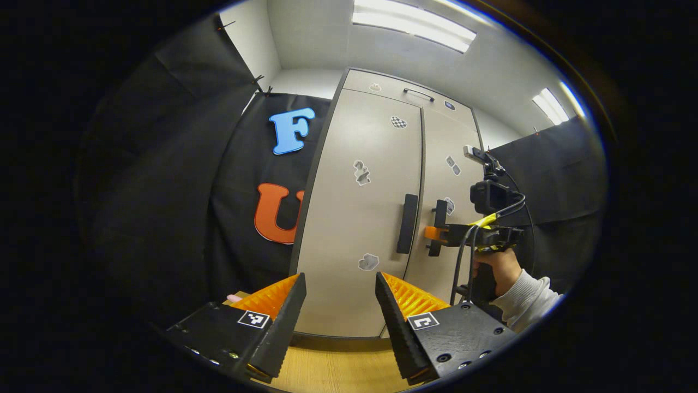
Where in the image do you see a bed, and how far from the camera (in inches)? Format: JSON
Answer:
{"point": null, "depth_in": null}
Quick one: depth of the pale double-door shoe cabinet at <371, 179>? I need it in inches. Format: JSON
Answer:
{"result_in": 14.6}
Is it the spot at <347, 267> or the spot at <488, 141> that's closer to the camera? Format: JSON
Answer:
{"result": "spot at <347, 267>"}
